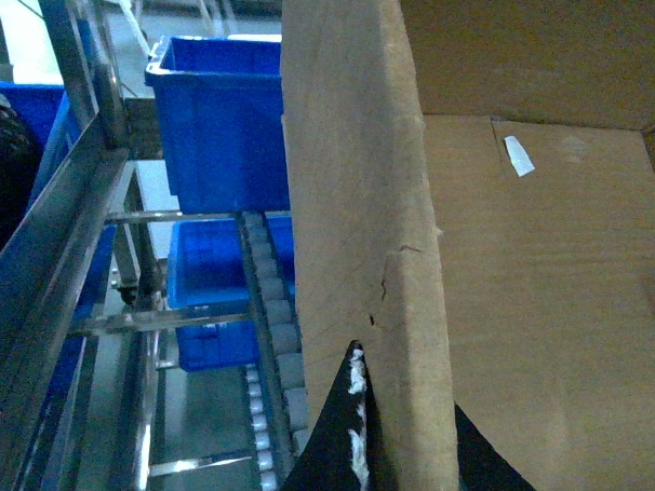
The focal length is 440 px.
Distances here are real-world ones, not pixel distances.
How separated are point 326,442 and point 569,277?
276mm

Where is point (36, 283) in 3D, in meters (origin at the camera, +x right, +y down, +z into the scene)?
(-0.281, 0.037, 0.426)

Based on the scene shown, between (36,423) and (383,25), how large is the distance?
39.7 cm

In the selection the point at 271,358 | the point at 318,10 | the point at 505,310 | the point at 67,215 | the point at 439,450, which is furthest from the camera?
the point at 67,215

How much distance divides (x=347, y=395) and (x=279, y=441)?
0.913 ft

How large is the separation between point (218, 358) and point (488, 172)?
712 mm

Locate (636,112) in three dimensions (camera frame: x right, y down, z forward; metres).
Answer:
(0.234, -0.101, 0.327)

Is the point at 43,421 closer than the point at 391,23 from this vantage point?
No

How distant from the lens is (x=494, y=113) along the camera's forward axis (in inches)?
12.45

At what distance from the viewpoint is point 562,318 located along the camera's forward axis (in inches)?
10.85

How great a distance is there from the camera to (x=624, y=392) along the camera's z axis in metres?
0.267

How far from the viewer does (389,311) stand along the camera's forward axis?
0.238 feet

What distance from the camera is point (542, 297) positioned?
0.278 m

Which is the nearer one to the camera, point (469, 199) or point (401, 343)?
point (401, 343)

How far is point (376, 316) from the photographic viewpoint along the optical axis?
80mm

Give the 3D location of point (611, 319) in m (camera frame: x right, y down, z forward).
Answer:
(0.189, 0.050, 0.283)

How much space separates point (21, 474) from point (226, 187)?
1.158 ft

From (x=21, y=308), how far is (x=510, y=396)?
40.6 centimetres

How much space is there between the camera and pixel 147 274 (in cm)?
113.1

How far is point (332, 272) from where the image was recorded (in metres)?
0.120

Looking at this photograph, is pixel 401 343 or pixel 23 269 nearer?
pixel 401 343

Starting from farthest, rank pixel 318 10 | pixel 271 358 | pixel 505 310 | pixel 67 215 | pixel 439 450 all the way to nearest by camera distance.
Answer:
pixel 67 215 → pixel 271 358 → pixel 505 310 → pixel 318 10 → pixel 439 450

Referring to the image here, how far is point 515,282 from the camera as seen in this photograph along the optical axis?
27.8cm
